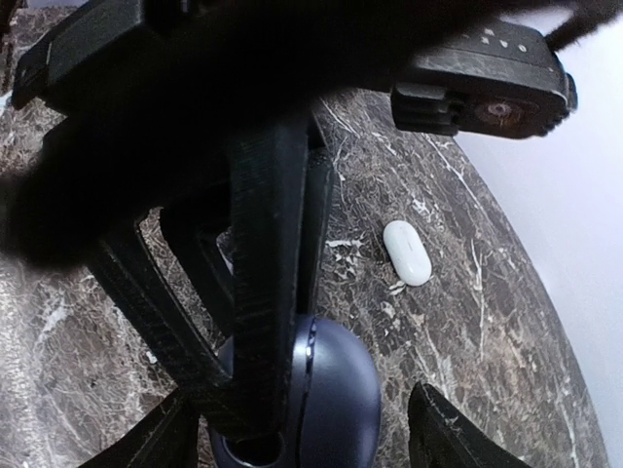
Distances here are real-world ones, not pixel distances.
The distance of pixel (565,138) from pixel (184,361) is about 612 mm.
The straight-line distance between pixel (67,143) and pixel (460,268) is 389 mm.
The estimated depth of pixel (460,268) from the camera is 361 mm.
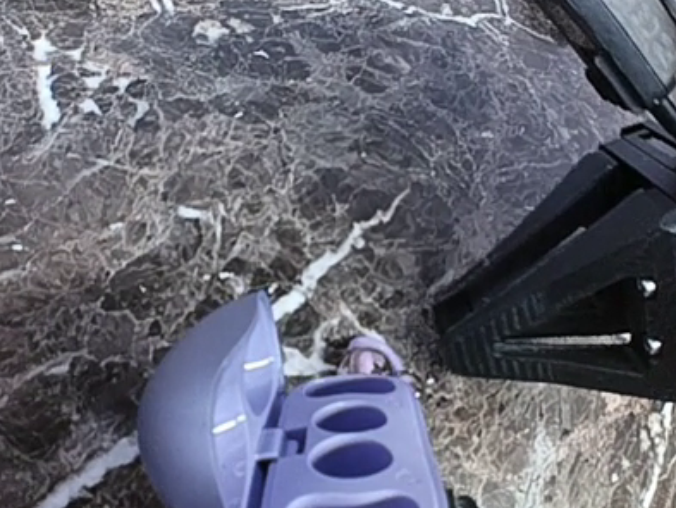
The distance of pixel (558,364) from pixel (358,314) is about 65 mm.
The straight-line distance between pixel (587,452) and pixel (401,427) is 150 mm.
The estimated depth of pixel (35,414) from the camera is 128 mm.
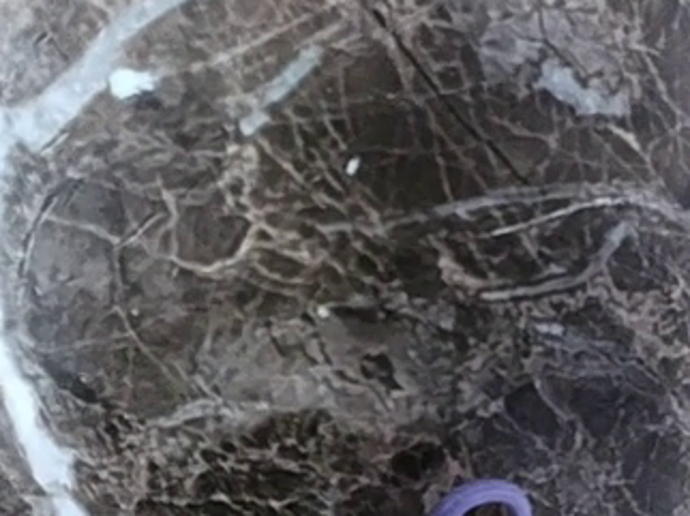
The distance of pixel (378,292) from pixel (487,512) is about 39 mm.
The straight-line distance between pixel (288,315) and pixel (283,296) is 3 mm.
The estimated depth of pixel (487,512) from the camera is 107 mm.
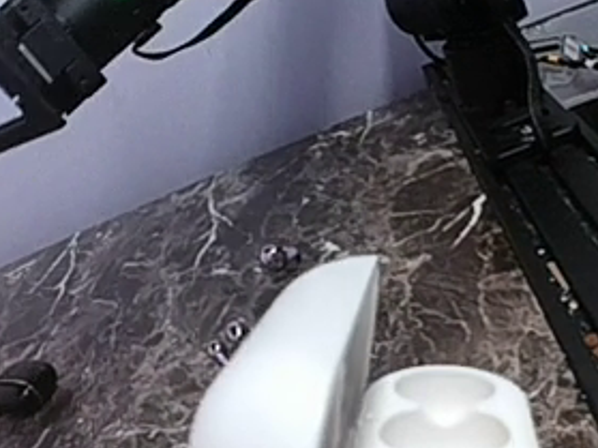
The distance of pixel (213,61) from pixel (273,99) is about 78 mm.
The straight-line distance between pixel (573,63) and pixel (264,73) is 346 mm.
The estimated depth of pixel (118,200) from the camera is 854 mm.
